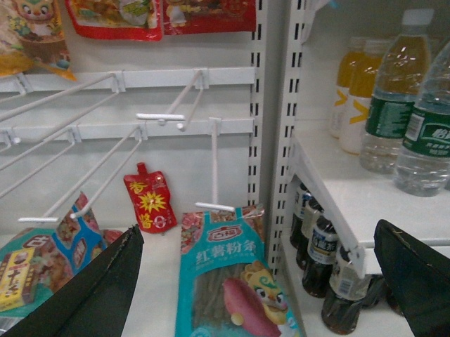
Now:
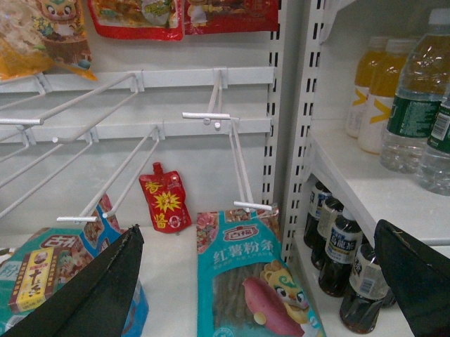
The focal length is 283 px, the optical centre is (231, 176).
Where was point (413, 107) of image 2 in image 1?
[389, 108]
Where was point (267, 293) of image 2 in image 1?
[246, 293]
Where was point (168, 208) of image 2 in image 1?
[153, 208]
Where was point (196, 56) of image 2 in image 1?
[177, 56]
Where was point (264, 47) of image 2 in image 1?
[245, 47]
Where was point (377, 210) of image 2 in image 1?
[351, 211]
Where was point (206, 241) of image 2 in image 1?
[190, 241]
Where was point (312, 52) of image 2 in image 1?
[294, 52]
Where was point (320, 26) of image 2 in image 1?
[302, 26]
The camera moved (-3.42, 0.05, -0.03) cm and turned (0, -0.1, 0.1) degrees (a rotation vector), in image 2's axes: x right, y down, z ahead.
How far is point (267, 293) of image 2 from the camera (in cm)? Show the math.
In image 1: (246, 293)
Lens distortion: small
Without the rotation = (246, 293) rotated by (0, 0.1, -0.1) degrees = (247, 293)
Parallax in x = 247 - 267 = -20 px
Pixels from centre = 247 - 231 = 16 px
Depth = (focal length * move right - pixels from centre * move ahead) / parallax = (283 * (-3.42) - 16 * (-0.03)) / (-20) = (-967.86 - (-0.48)) / (-20) = -967.38 / (-20) = 48.4 cm
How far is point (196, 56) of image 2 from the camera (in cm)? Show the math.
In image 1: (177, 56)
Lens distortion: small
Without the rotation = (177, 56) rotated by (0, 0.1, -0.1) degrees = (177, 56)
Parallax in x = 177 - 196 = -19 px
Pixels from centre = 177 - 231 = -54 px
Depth = (focal length * move right - pixels from centre * move ahead) / parallax = (283 * (-3.42) - (-54) * (-0.03)) / (-19) = (-967.86 - 1.62) / (-19) = -969.48 / (-19) = 51.0 cm
